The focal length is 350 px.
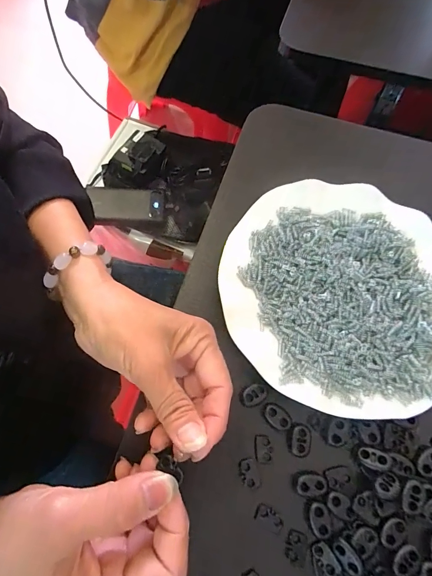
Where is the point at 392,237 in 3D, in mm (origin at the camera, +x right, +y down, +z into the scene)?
(135, -43, 299)

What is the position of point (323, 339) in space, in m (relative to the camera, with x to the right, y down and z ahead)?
(0.076, 0.036, 0.279)

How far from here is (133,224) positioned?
627 mm

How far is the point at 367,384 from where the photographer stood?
10.66 inches

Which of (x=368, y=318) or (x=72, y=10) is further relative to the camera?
(x=72, y=10)

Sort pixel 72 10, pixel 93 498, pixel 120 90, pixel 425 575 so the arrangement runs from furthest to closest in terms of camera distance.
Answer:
pixel 120 90, pixel 72 10, pixel 425 575, pixel 93 498

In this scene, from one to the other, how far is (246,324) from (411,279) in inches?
5.13

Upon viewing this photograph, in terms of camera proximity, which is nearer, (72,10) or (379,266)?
(379,266)

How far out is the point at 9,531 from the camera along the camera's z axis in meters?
0.172

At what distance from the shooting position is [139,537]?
0.208 metres

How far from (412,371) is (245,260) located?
139mm

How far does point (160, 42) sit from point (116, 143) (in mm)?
217

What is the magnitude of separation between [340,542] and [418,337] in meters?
0.148

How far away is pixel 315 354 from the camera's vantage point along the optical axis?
276mm

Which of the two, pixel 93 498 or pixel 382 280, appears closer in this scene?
pixel 93 498

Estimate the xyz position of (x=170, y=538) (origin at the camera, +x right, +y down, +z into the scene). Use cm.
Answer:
(-2.7, 13.2, 19.5)

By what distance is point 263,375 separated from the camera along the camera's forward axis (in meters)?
0.268

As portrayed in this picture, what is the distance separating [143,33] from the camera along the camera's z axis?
58.2cm

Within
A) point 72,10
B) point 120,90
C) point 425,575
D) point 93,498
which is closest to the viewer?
point 93,498

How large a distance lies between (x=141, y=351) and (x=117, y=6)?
0.659 meters

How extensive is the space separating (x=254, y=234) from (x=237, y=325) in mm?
79

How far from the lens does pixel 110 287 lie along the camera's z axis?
0.225m

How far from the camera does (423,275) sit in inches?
11.61
